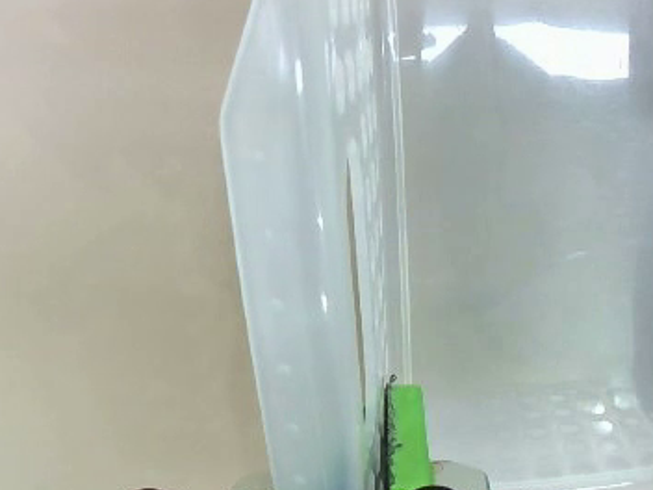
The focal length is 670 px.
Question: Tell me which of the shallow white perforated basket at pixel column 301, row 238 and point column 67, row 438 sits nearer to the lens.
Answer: The shallow white perforated basket at pixel column 301, row 238 is closer.

